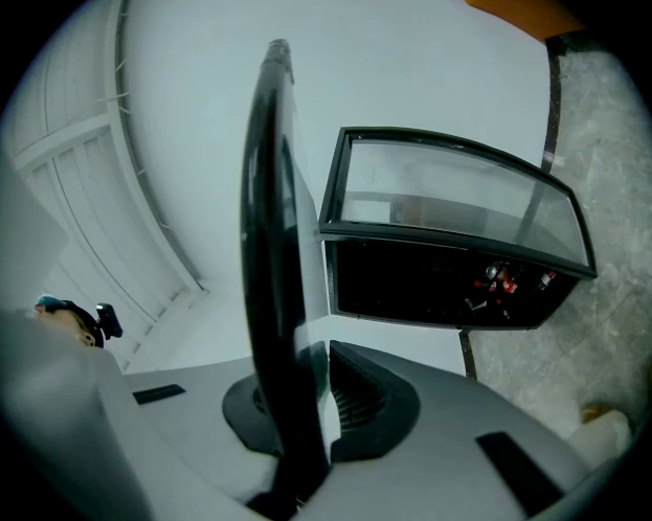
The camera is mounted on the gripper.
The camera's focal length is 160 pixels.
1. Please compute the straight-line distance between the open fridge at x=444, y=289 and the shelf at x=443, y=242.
Looks like 47.2 centimetres.
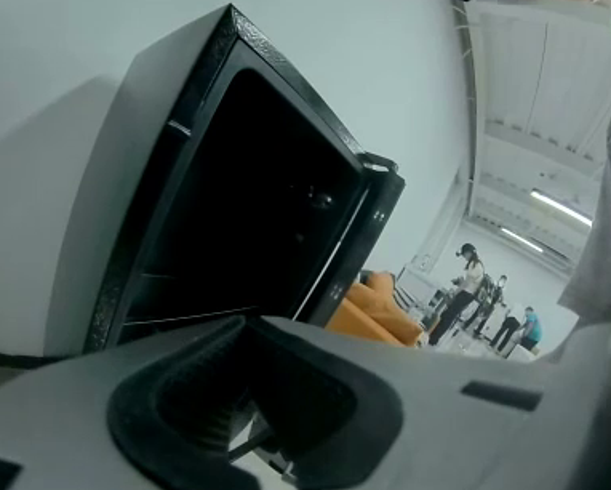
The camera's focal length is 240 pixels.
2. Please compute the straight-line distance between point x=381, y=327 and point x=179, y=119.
Looks like 139.6 centimetres.
